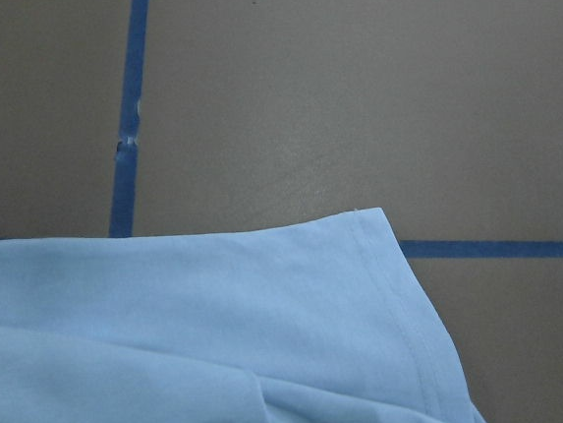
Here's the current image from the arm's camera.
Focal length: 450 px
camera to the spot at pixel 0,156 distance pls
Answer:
Its depth is about 8.5 in.
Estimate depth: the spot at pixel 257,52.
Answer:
Looks like 11.3 in.
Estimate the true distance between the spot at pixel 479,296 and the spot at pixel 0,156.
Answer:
Around 9.5 in.
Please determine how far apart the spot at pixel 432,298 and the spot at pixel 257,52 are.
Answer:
7.1 in
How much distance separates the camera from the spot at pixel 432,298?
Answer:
Somewhere near 8.7 in.
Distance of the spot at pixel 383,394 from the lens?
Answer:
7.4 in from the camera.
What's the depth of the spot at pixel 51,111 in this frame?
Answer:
Maybe 9.2 in.
